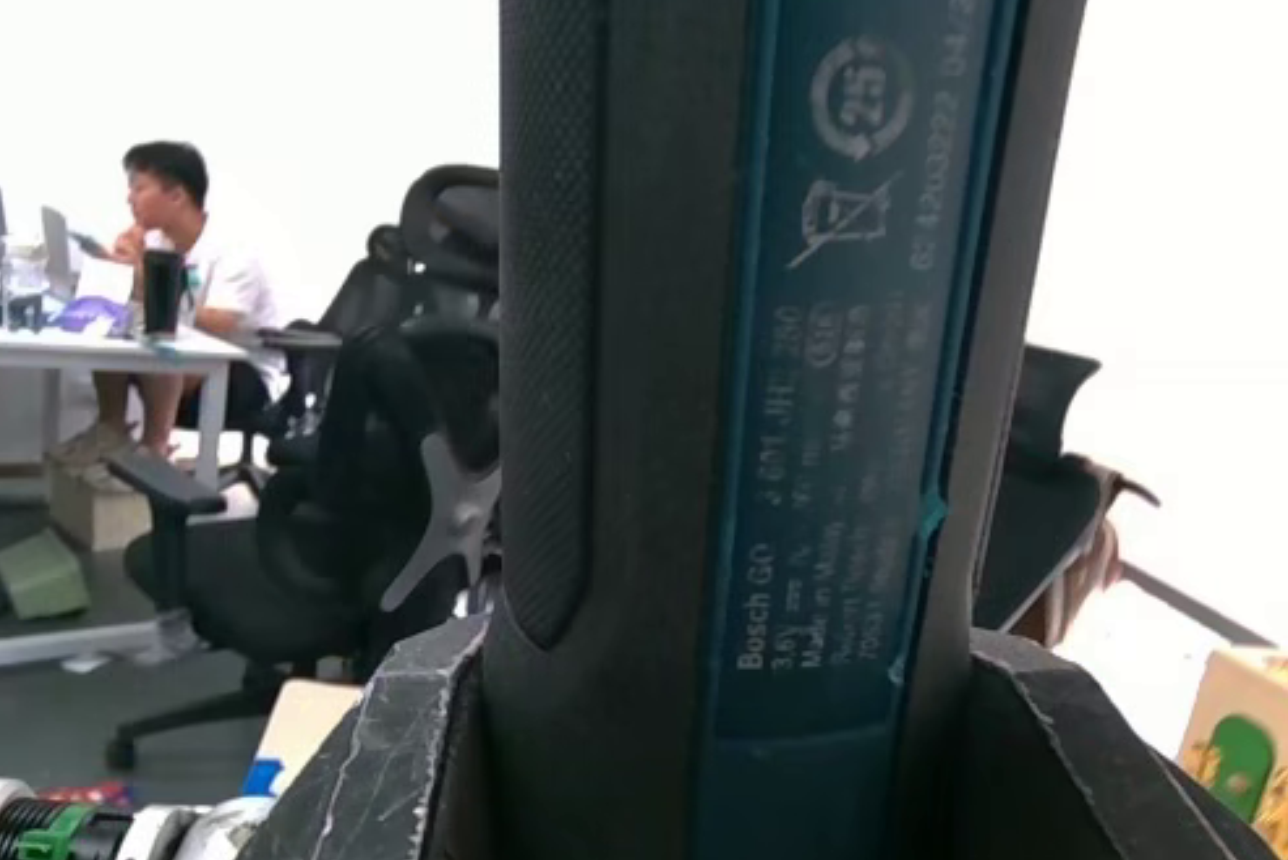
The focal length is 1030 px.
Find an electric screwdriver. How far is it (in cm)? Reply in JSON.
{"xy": [782, 116], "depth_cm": 5.5}
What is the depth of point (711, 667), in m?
0.065
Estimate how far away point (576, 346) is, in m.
0.062
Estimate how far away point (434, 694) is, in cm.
7.5
